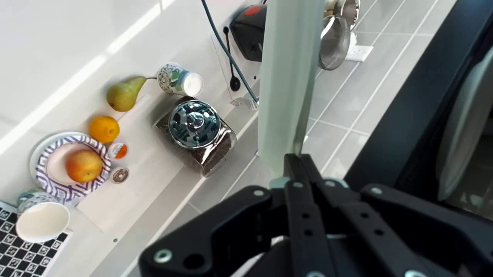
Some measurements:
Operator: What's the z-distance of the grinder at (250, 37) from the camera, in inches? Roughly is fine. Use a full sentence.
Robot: Along the camera's viewing axis, the grinder at (250, 37) is 34 inches out.
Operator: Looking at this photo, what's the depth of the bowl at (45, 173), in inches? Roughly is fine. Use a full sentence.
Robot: Seen from the camera, the bowl at (45, 173) lies at a depth of 25 inches.
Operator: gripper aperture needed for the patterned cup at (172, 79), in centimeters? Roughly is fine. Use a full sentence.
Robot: To grasp the patterned cup at (172, 79), the gripper must open about 7 centimeters.
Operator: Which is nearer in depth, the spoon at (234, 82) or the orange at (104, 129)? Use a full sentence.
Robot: Weighing the spoon at (234, 82) against the orange at (104, 129) for camera distance, the nearer is the orange.
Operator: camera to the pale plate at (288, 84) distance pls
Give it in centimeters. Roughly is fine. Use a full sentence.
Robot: In this image, the depth of the pale plate at (288, 84) is roughly 16 centimeters.
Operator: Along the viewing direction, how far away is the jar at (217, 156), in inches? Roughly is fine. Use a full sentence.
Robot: From where the picture was taken, the jar at (217, 156) is about 30 inches away.
